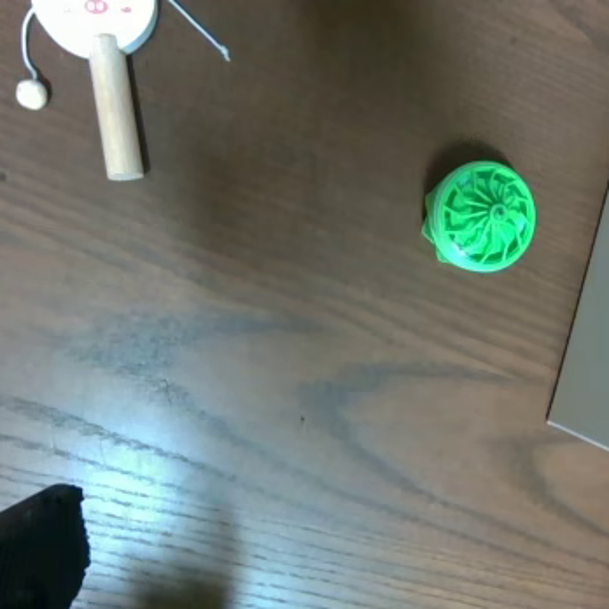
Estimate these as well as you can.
Operator: Quick one: is the green round toy near <478, 226> under 8 cm wide?
Options: No | Yes
Robot: Yes
